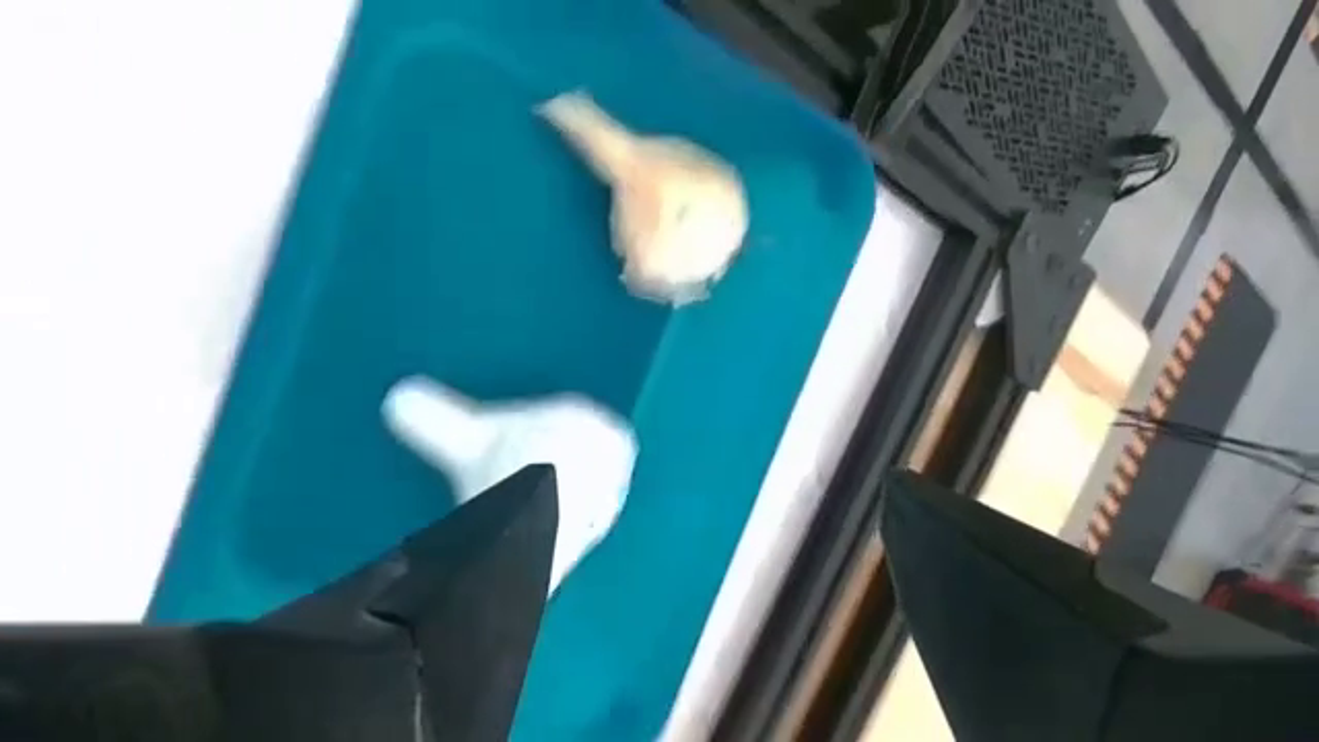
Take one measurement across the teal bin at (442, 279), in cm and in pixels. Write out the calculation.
Physical size ≈ 14.2 cm
Edge pixels: (272, 264), (776, 441)
Size in the image = sqrt((776 - 272)^2 + (441 - 264)^2) = 534 px
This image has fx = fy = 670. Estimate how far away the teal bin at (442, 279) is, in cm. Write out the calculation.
Distance from the camera = focal length * physical size / size in the image = 670 * 14.2 / 534 = 17.8 cm
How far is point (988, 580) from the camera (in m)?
0.08
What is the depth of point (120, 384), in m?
0.17
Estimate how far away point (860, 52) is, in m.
0.22
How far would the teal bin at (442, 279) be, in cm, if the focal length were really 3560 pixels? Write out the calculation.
Distance from the camera = focal length * physical size / size in the image = 3560 * 14.2 / 534 = 94.7 cm
